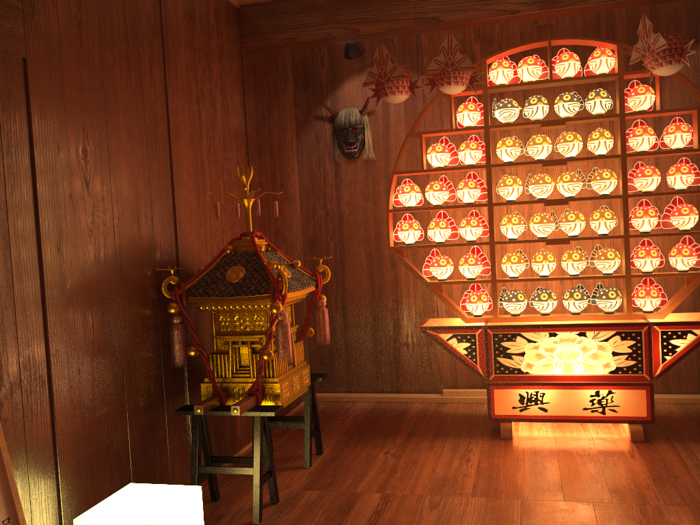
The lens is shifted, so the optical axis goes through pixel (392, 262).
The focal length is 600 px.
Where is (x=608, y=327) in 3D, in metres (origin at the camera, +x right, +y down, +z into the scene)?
(1.16, 0.35, 3.24)

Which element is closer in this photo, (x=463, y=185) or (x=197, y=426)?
(x=197, y=426)

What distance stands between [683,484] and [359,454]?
156cm

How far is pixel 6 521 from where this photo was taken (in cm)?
168

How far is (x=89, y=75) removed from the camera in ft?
7.47

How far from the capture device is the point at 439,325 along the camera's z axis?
3.77 meters

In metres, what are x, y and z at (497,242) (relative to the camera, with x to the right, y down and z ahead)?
(0.61, -0.12, 3.47)

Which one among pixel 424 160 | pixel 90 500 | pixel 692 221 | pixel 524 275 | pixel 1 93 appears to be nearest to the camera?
pixel 1 93

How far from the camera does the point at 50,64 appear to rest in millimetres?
2077

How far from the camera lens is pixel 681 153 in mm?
3252

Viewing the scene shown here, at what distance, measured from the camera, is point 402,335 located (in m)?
4.26

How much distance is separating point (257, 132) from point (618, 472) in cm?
273

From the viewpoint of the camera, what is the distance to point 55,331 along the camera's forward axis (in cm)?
205

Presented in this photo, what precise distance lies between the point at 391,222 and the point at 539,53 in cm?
152

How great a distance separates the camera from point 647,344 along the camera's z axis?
320 cm

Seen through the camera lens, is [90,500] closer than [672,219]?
Yes

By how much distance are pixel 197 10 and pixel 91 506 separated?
2.34m

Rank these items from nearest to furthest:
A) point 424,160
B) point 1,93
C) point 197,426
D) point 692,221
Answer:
point 1,93 → point 197,426 → point 692,221 → point 424,160

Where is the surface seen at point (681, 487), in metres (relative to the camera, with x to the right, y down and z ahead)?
(1.24, 0.97, 2.60)

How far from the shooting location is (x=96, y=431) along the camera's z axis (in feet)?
7.33

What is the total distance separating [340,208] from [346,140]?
0.48 meters

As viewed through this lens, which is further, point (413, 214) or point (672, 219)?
point (413, 214)

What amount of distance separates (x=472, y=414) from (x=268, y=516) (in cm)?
163
